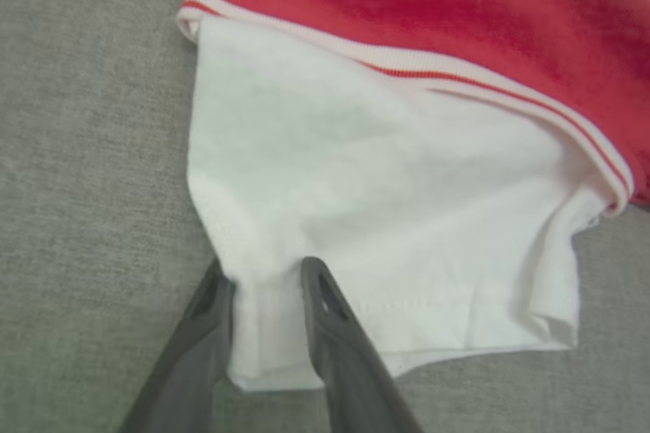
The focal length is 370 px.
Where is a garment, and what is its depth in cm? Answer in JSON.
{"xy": [418, 137], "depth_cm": 10.0}
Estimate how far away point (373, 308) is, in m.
0.101
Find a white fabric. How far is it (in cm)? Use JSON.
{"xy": [379, 175], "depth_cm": 10.2}
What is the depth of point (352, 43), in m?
0.122
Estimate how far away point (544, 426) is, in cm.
10.7
